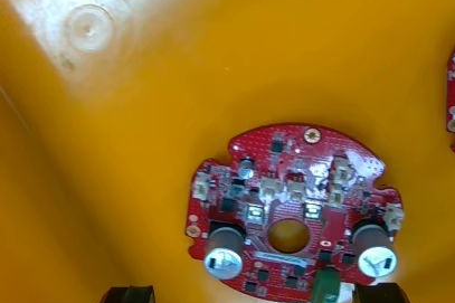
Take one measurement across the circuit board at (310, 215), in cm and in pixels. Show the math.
Physical size: about 8.9 cm
Edges: (190, 199), (400, 227)
Apparent size = sqrt((400 - 190)^2 + (227 - 199)^2) = 212 px
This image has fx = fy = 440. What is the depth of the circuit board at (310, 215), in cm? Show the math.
Depth = focal length * physical size / apparent size = 440 * 8.9 / 212 = 18.5 cm
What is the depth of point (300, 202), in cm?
18.7
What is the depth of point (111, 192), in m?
0.198
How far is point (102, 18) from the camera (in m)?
0.184
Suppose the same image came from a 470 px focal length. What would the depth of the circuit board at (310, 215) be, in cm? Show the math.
Depth = focal length * physical size / apparent size = 470 * 8.9 / 212 = 19.7 cm
